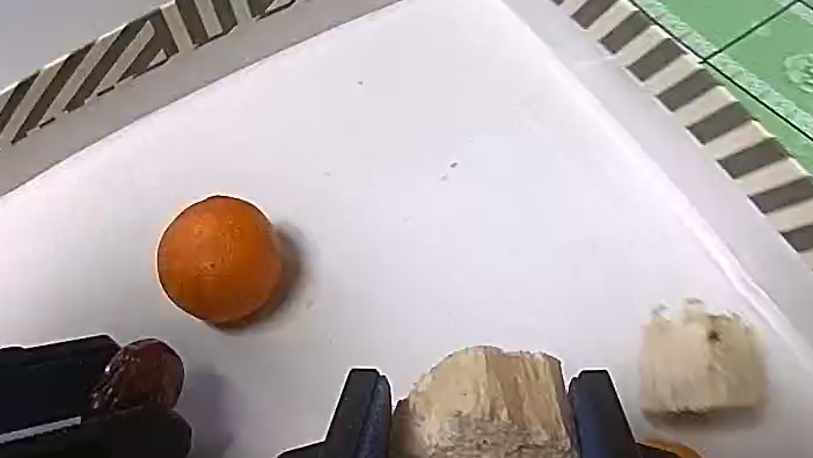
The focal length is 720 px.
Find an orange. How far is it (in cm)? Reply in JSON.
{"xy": [220, 253], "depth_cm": 15.6}
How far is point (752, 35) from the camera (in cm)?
23.5
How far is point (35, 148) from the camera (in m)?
0.192
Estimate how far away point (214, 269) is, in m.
0.155
